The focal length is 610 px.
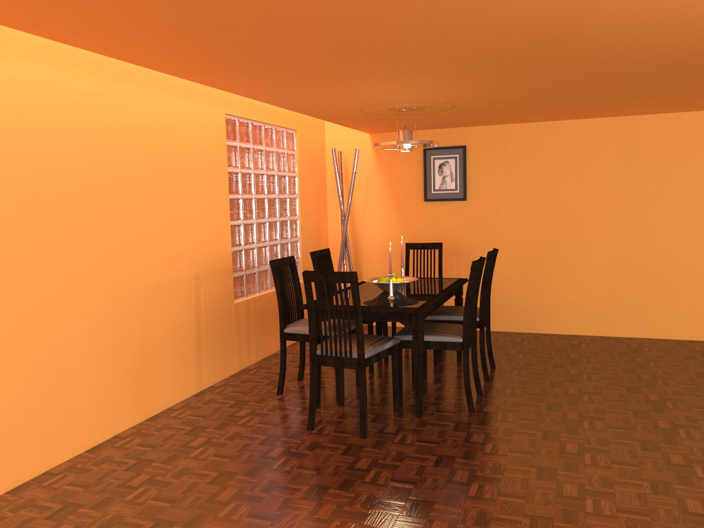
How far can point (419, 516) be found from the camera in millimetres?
2174

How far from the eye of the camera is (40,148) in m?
2.60

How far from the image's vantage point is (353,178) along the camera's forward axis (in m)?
5.12

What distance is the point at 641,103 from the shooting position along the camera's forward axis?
4.02 m

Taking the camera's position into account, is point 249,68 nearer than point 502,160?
Yes

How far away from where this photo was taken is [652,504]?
2.22 meters

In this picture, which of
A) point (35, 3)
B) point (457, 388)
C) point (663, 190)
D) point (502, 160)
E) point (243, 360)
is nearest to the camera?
point (35, 3)

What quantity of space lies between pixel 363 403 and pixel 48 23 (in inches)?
79.0

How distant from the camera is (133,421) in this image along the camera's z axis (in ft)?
10.4

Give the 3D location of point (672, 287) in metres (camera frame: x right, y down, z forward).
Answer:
(2.45, 0.18, 4.66)

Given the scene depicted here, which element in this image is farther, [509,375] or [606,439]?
[509,375]

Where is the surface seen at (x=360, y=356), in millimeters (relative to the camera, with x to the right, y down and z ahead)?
(41, 439, 2897)

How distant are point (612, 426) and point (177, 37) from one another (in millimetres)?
2596

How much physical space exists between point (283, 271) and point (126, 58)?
1598mm

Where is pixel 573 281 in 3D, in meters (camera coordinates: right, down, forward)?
(1.78, 0.14, 4.90)

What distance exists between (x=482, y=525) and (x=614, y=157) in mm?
3497

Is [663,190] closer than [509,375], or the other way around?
[509,375]

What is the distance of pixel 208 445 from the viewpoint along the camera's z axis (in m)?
2.88

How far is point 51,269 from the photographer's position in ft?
8.72

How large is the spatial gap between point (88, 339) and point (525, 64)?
7.78ft

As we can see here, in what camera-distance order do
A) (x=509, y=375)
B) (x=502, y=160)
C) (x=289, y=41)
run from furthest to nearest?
1. (x=502, y=160)
2. (x=509, y=375)
3. (x=289, y=41)

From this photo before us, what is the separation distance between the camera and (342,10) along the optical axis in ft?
6.21

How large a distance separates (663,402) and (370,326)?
5.68ft
